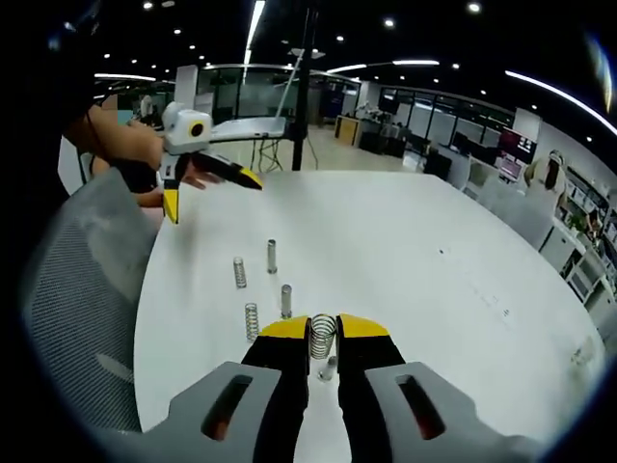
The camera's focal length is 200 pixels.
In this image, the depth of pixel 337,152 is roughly 4.3 m.
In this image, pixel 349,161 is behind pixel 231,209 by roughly 3.4 m.
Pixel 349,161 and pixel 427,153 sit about 2.3 m from each other.
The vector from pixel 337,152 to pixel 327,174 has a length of 3.9 m.
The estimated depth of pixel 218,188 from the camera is 0.5 m.
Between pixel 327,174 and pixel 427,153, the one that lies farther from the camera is pixel 427,153.
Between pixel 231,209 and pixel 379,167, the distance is 3.9 m.
